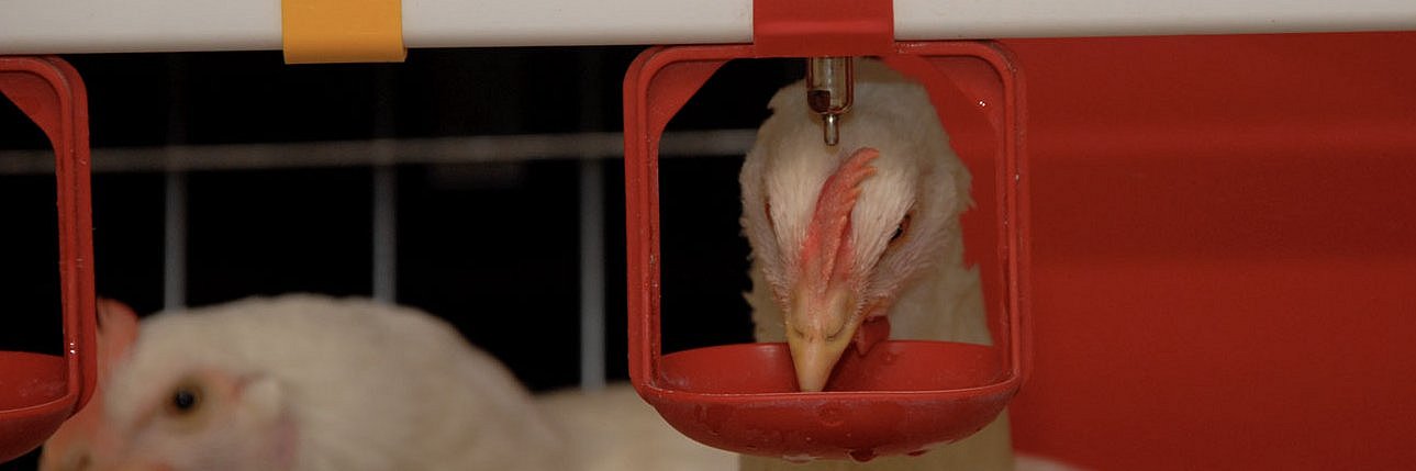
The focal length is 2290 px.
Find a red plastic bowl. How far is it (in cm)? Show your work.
Location: (842, 412)
Opposite edges: (651, 401), (1014, 392)
Size in the image = √((1014 - 651)² + (401 - 392)²) = 363 px
True size ≈ 6.8 cm
Depth = focal length · true size / size in the image = 2290 · 6.8 / 363 = 42.9 cm
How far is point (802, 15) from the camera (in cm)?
42.4
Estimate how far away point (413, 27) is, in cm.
42.3
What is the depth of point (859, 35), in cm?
42.3
